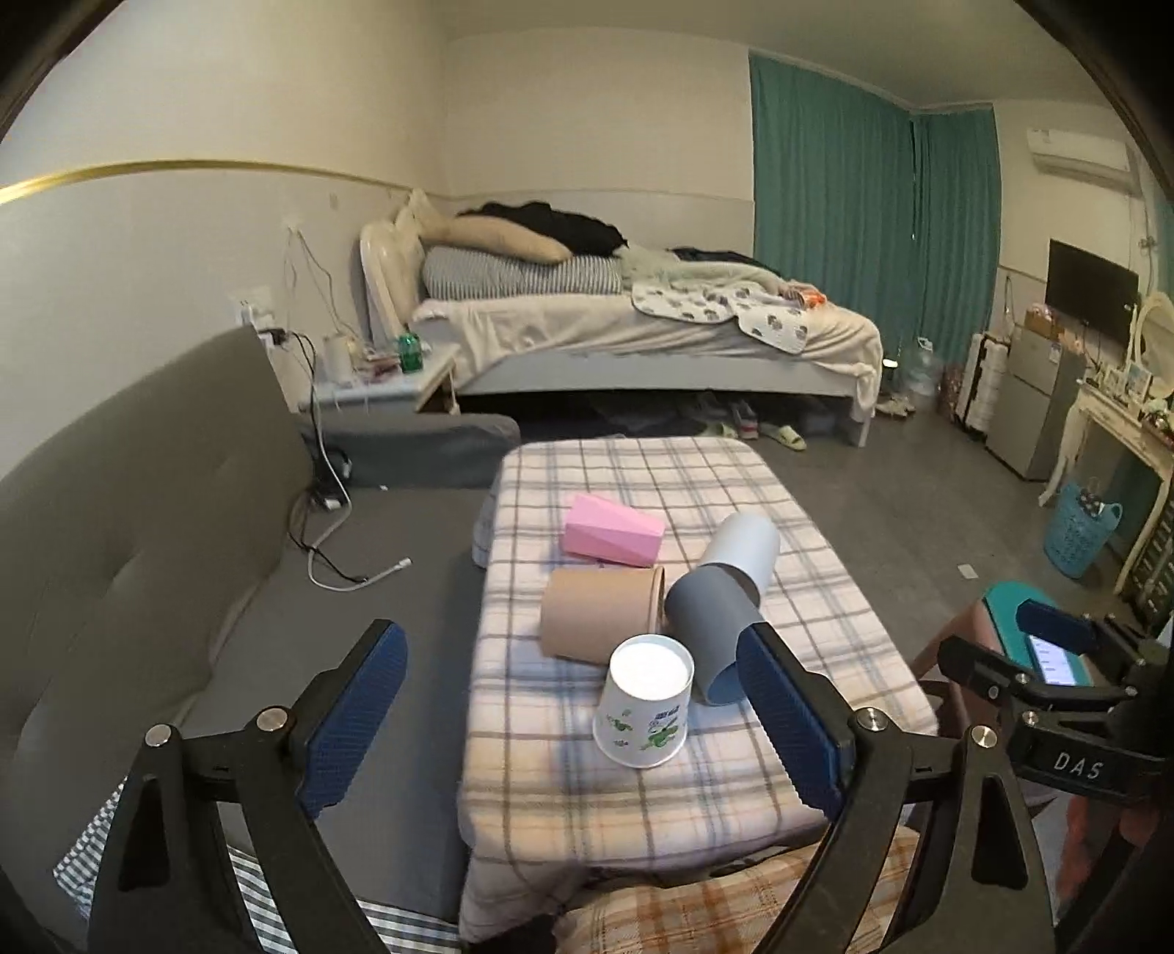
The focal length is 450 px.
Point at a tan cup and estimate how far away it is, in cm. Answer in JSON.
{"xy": [593, 607], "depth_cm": 32.7}
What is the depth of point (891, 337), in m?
2.913
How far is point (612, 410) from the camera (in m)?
2.066
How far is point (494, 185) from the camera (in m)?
2.424
